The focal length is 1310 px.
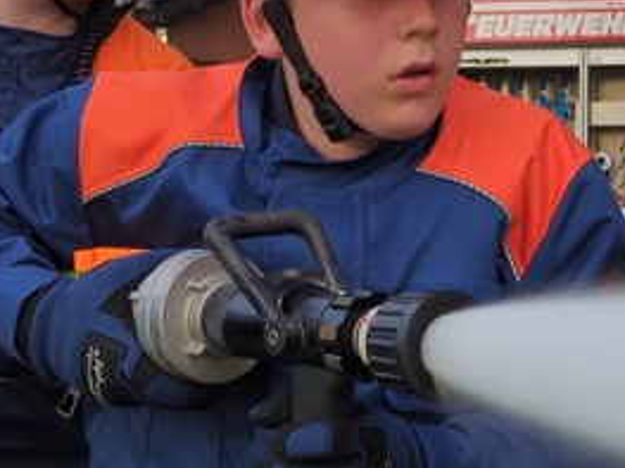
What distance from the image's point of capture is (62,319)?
159cm

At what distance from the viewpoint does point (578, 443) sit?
1548 mm

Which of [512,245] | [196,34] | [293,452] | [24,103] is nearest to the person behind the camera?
[293,452]

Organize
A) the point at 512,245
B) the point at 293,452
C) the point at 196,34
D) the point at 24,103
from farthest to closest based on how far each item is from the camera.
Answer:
the point at 196,34, the point at 24,103, the point at 512,245, the point at 293,452

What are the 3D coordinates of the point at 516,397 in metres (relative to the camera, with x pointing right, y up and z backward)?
(0.21, -0.17, -1.32)

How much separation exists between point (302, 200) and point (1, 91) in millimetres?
976

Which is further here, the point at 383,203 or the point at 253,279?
the point at 383,203

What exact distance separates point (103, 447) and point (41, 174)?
0.39 meters

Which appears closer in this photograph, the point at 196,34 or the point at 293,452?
the point at 293,452

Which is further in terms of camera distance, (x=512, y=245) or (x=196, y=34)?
(x=196, y=34)

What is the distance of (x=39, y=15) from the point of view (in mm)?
2551

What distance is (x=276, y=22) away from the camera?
1759 millimetres

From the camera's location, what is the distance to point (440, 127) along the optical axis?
174cm

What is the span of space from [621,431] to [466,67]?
33.9ft

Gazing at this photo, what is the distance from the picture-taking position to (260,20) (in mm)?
1852

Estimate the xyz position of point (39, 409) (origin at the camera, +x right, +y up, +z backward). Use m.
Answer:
(-0.46, -0.30, -2.30)

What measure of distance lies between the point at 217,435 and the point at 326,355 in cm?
40

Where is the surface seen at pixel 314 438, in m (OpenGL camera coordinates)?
(0.00, -0.20, -1.30)

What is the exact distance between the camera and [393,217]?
1.67 meters

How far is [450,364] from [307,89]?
58 cm

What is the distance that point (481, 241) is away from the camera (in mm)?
1630

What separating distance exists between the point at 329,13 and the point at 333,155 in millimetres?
196

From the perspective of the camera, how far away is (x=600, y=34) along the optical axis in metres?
11.1
